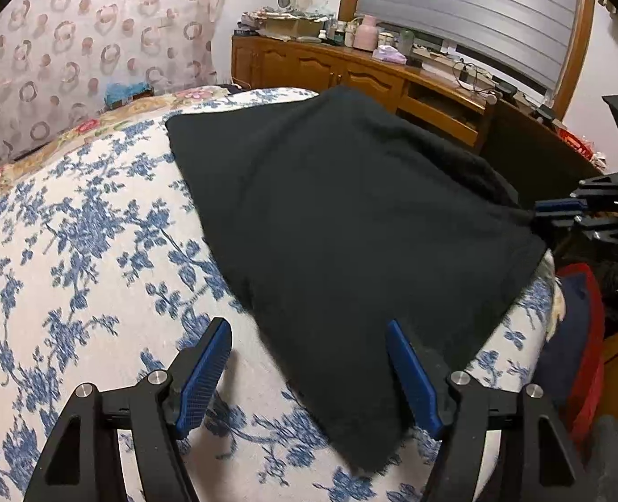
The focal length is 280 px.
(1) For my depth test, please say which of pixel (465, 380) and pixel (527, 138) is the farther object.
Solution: Pixel (527, 138)
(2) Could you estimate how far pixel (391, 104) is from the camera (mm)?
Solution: Roughly 1061 mm
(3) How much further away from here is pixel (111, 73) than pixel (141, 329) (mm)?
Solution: Roughly 1031 mm
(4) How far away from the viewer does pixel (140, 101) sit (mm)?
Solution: Roughly 1000 mm
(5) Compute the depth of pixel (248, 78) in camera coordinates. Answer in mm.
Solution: Roughly 1677 mm
